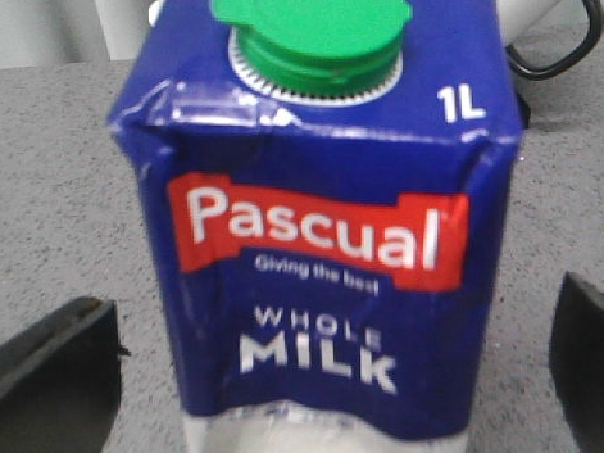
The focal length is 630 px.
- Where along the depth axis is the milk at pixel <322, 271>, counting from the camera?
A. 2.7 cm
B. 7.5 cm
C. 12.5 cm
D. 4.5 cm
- C
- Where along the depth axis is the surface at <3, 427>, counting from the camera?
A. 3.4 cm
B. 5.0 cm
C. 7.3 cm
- C
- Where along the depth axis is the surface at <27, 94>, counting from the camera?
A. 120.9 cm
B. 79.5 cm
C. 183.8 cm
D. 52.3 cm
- D
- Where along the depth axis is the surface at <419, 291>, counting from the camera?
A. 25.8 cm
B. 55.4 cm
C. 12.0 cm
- C
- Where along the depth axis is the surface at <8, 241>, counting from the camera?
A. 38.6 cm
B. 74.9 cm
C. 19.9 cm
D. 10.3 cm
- A
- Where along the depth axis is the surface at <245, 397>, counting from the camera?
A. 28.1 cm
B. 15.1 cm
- B
